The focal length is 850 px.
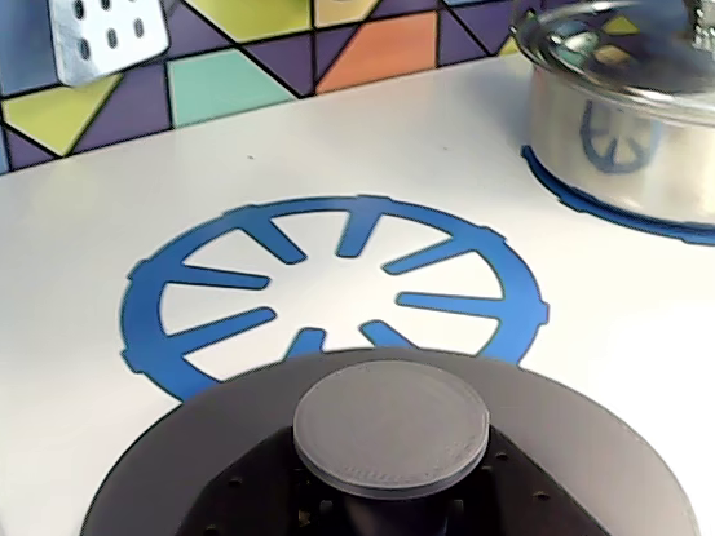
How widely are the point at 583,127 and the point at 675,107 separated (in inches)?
1.08

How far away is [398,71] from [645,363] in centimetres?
18.9

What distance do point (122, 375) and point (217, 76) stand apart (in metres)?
0.15

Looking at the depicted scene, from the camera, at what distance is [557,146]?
227 mm

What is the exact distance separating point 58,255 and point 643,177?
0.482ft

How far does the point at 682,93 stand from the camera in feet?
0.64

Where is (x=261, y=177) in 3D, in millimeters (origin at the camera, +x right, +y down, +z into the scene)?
(-28, -26, 248)

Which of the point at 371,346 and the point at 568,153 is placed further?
the point at 568,153

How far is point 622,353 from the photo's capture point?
16.6 cm

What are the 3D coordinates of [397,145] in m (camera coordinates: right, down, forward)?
(0.013, -0.039, 0.269)

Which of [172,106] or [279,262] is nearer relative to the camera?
[279,262]

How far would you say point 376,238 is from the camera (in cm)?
21.2

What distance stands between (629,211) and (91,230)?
5.51 inches

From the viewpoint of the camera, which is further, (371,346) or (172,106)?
(172,106)

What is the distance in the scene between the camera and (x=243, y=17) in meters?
0.28

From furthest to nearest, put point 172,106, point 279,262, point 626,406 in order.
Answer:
1. point 172,106
2. point 279,262
3. point 626,406

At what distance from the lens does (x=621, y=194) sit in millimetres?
214

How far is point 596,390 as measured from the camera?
15.5 cm

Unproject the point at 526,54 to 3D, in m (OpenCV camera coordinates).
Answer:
(0.046, -0.058, 0.228)

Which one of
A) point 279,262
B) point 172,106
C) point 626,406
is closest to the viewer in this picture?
point 626,406

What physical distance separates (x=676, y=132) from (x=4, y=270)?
0.17 metres

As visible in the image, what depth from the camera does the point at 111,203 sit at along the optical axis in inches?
9.26

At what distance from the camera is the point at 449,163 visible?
25.6 cm
